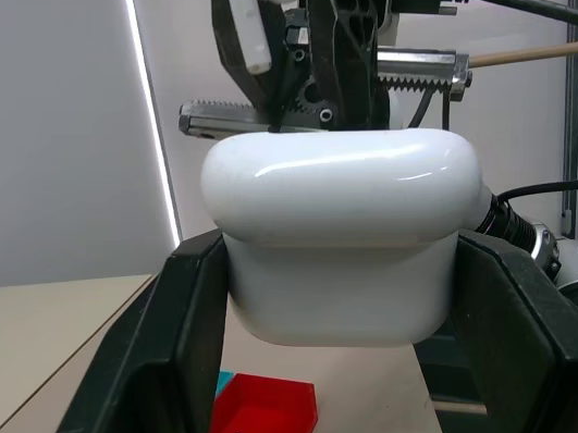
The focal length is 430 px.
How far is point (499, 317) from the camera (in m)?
0.072
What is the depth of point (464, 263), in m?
0.088
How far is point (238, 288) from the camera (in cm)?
9.5
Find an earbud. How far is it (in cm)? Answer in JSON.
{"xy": [257, 13], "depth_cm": 11.8}
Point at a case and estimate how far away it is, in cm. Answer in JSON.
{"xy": [339, 240], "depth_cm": 7.9}
